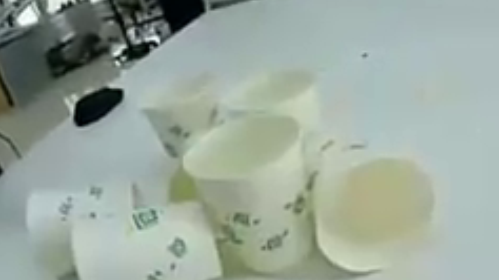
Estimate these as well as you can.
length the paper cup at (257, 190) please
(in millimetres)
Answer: 102 millimetres
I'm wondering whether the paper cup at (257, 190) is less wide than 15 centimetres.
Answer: yep
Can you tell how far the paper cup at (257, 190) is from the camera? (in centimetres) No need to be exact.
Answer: 24 centimetres
